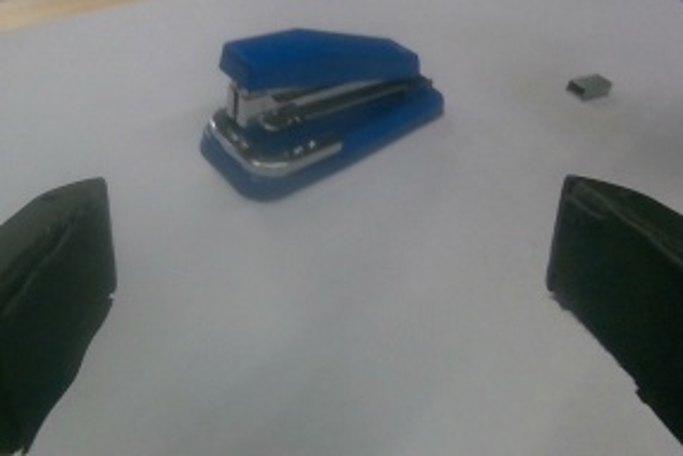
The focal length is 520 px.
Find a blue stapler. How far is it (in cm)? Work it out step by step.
Location: (330, 91)
Edges: (202, 146), (402, 46)
Apparent size = √((402 − 202)² + (146 − 46)²) = 224 px
Physical size ≈ 11.6 cm
Depth = focal length × physical size ÷ apparent size = 520 × 11.6 ÷ 224 = 26.9 cm
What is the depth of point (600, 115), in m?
0.304
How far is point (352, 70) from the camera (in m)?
0.243
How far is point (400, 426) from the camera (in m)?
0.161
